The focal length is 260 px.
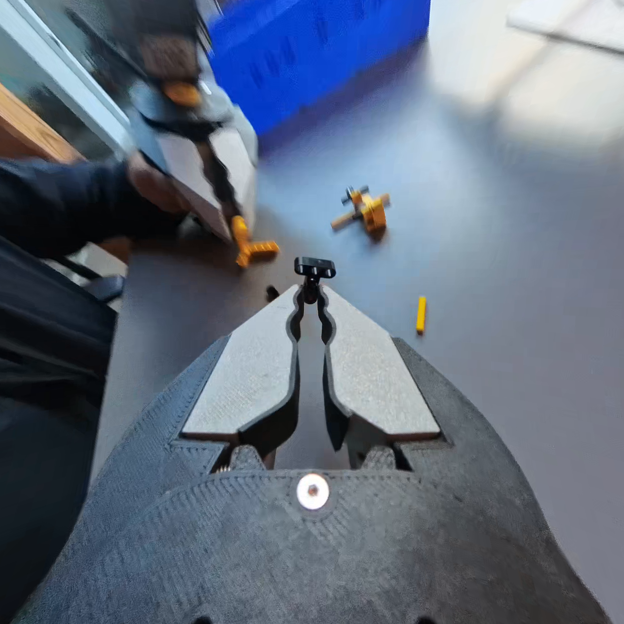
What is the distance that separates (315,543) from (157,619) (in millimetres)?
23

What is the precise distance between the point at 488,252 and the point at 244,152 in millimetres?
196

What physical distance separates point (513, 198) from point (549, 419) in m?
0.148

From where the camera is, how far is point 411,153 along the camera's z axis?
24.6 cm

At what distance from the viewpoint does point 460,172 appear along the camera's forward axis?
21.4 cm

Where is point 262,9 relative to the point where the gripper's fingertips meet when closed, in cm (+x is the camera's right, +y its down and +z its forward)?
(-8.0, -47.2, 26.8)

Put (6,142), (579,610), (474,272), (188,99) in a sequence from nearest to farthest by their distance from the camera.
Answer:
(579,610)
(474,272)
(188,99)
(6,142)

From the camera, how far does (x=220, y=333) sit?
0.229m

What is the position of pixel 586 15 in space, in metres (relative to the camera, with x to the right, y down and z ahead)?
(0.252, -0.272, 0.240)

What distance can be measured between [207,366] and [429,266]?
161mm

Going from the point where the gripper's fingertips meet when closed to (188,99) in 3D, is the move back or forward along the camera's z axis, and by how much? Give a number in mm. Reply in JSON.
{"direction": "forward", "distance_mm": 64}

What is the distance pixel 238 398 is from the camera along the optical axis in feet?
0.237

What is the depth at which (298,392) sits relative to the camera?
0.271 feet

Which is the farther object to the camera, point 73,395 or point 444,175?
point 73,395

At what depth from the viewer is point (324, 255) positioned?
226 millimetres

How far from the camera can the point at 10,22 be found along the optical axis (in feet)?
9.148

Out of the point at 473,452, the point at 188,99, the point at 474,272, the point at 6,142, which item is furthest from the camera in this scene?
the point at 6,142

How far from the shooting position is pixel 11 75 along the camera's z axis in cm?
291.6

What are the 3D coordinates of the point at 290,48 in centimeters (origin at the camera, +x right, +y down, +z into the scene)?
(-2.6, -32.2, 32.0)

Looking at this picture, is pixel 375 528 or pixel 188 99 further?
pixel 188 99

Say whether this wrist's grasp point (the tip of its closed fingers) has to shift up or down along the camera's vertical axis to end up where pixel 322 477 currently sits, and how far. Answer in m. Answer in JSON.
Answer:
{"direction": "down", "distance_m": 0.047}

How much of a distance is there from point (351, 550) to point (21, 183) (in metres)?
0.485

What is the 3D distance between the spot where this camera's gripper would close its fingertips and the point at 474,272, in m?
0.108

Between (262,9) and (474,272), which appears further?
(262,9)

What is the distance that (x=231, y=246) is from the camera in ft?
0.932

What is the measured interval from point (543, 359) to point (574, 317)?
2.9 cm

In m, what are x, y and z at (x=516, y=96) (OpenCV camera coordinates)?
(0.180, -0.190, 0.230)
